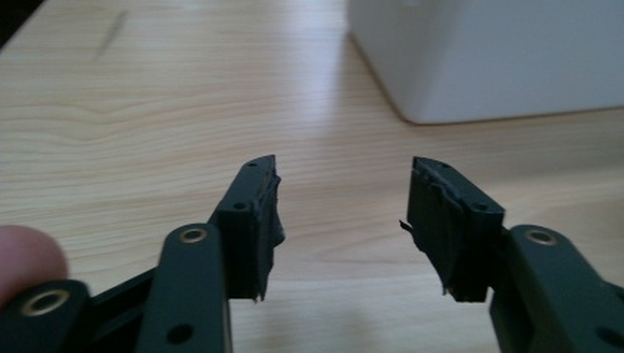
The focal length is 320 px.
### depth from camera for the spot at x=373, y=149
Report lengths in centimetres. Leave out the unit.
19.6

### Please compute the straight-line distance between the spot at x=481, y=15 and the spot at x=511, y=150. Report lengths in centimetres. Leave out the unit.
9.1

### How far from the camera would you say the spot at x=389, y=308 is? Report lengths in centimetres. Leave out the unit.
13.5

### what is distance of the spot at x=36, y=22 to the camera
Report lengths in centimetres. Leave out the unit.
27.3

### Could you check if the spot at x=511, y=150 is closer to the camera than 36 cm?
Yep.

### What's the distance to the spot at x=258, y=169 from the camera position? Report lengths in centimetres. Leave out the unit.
9.4

